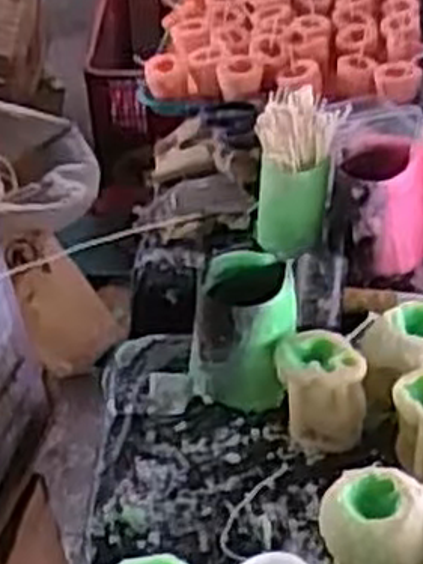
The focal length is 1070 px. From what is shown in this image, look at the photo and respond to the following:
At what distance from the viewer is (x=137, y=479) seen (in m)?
0.842

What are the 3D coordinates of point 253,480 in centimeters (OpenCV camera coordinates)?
(3.3, 15.7, 83.5)

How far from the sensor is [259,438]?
0.872 m

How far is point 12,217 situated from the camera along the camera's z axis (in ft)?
5.540

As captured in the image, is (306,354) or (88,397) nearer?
(306,354)

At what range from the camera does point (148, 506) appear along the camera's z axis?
0.821m

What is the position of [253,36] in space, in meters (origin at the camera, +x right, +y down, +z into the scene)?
(0.052, -0.291, 1.309)

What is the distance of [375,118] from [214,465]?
1.418 feet

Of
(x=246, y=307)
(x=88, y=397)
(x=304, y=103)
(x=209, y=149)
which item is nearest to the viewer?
(x=246, y=307)

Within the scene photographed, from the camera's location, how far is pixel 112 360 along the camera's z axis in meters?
0.961

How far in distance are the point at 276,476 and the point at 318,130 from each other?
0.352 meters

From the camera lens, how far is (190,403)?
0.909m

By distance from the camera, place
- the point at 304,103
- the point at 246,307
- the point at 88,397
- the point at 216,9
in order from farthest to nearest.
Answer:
the point at 88,397 > the point at 216,9 > the point at 304,103 > the point at 246,307

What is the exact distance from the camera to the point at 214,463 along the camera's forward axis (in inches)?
33.51

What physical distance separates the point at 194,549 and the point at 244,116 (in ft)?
1.820

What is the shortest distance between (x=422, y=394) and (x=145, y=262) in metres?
0.365

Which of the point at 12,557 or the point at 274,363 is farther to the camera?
the point at 12,557

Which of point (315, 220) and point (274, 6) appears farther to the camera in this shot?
point (274, 6)

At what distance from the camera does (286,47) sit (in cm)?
130.0

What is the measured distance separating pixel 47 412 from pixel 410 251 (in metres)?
0.505

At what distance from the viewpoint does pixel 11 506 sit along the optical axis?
1.231 m

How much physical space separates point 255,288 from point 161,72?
493 millimetres

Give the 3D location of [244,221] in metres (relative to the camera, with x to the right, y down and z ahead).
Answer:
(0.034, -0.060, 1.094)
